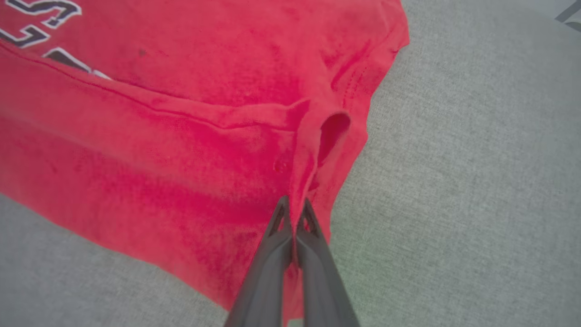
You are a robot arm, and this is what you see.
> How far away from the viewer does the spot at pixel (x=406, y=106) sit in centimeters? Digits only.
14.8
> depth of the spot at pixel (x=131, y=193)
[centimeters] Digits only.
12.7
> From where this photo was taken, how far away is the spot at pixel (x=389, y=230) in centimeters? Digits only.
13.1
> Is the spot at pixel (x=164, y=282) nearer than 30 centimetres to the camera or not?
yes
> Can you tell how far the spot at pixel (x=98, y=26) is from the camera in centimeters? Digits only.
14.2
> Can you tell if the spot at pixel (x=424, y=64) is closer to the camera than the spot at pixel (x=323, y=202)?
no
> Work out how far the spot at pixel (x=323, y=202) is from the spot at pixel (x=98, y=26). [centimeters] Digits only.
18.5
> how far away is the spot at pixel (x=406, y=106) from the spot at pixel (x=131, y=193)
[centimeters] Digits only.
17.7
